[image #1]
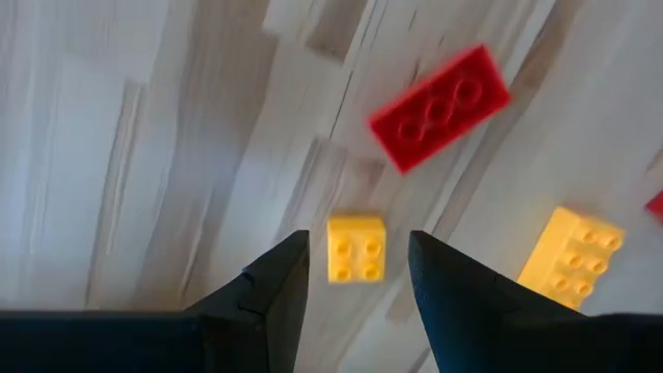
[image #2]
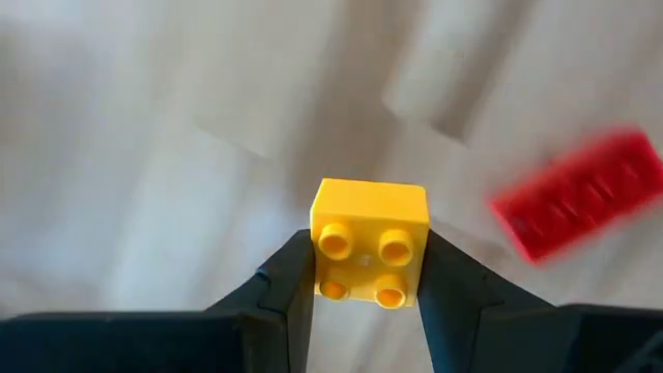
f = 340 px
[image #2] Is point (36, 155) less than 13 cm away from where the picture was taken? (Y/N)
N

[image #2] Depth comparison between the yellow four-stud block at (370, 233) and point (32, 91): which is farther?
Point (32, 91)

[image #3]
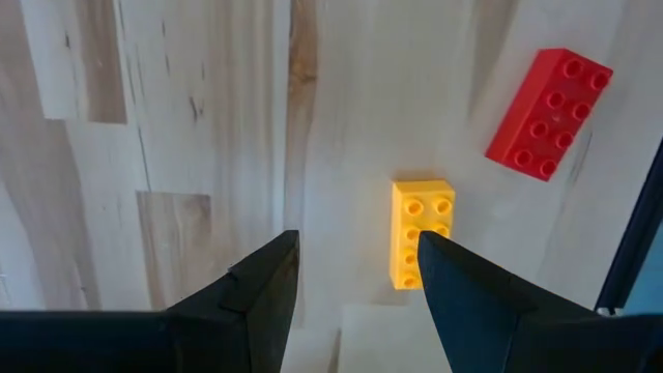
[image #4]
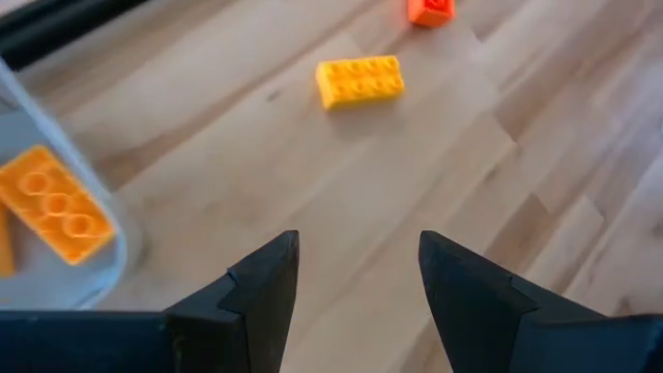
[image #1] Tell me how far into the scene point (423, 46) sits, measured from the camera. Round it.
Approximately 18 cm

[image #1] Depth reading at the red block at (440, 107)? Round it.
Approximately 16 cm

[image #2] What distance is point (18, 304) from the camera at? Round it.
Approximately 21 cm

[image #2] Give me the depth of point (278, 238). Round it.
Approximately 19 cm

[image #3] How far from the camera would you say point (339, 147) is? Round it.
Approximately 20 cm

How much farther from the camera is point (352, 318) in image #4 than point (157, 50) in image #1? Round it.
8 cm

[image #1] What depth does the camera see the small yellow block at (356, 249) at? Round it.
Approximately 19 cm

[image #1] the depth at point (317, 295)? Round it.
Approximately 22 cm

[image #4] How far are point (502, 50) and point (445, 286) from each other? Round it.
Approximately 33 cm

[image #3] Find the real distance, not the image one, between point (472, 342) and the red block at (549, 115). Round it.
Approximately 15 cm

